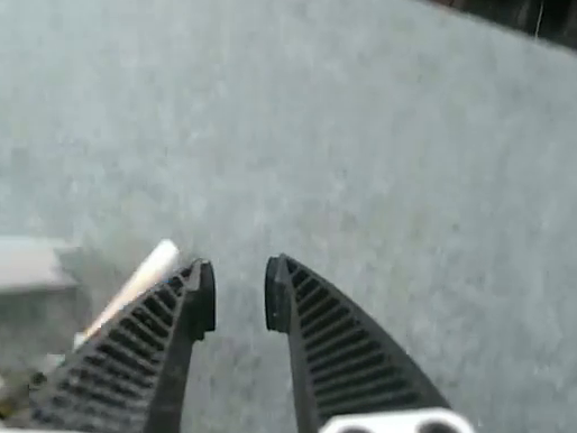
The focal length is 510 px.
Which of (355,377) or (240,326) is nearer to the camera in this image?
(355,377)

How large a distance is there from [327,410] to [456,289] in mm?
203

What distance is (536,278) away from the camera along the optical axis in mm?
280

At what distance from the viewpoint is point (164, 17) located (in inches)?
14.27

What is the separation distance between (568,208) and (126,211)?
0.826 ft

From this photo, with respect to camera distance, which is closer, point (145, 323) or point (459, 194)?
point (145, 323)

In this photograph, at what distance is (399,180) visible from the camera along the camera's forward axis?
306mm

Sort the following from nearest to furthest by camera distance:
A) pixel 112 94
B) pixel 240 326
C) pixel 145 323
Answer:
pixel 145 323, pixel 240 326, pixel 112 94

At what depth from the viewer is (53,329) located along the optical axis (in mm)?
249

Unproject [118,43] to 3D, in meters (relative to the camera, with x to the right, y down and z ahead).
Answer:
(-0.118, -0.120, 0.347)

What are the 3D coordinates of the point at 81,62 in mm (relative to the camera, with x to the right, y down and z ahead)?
(-140, -104, 336)

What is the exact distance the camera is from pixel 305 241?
0.924 ft

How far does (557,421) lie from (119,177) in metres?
0.26

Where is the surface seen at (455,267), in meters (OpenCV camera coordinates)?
(0.089, 0.027, 0.280)

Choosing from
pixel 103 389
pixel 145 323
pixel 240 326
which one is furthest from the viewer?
pixel 240 326

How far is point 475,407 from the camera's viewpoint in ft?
0.81

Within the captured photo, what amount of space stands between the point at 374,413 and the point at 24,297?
22.5 cm

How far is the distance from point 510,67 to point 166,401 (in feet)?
1.12

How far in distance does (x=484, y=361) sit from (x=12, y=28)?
1.192 ft

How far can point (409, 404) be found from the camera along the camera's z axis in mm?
88

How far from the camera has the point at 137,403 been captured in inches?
3.39

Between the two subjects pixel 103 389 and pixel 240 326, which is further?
pixel 240 326

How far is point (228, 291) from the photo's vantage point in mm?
265
